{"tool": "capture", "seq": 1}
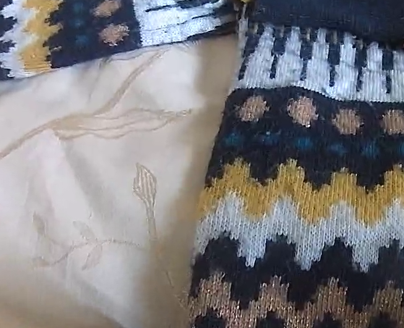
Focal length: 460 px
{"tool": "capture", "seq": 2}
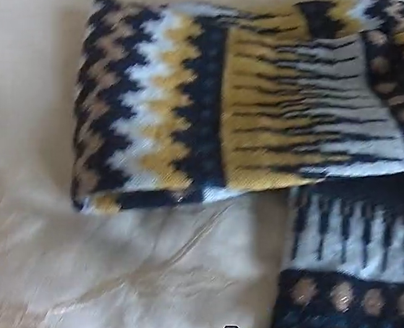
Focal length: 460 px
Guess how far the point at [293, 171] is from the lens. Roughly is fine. Its depth is about 0.20 meters.
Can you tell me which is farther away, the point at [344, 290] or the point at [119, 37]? The point at [119, 37] is farther.
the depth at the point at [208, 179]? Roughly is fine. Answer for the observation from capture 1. 0.14 meters from the camera.
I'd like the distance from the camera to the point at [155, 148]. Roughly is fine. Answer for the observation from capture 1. 0.15 meters, roughly.
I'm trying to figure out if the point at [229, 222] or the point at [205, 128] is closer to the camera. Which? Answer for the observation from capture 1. The point at [229, 222] is nearer.
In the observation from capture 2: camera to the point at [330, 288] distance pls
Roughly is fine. Somewhere near 0.18 meters.
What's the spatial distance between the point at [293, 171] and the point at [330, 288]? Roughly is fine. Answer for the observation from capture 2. It's about 0.05 meters.
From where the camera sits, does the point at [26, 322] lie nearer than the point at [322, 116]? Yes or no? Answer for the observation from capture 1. Yes.
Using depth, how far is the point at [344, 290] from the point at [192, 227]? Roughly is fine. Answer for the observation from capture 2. Around 0.07 meters.
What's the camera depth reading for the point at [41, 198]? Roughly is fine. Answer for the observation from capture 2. 0.21 meters from the camera.
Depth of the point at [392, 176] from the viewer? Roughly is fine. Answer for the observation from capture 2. That's 0.22 meters.
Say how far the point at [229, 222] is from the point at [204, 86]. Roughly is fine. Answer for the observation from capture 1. They're about 0.06 meters apart.
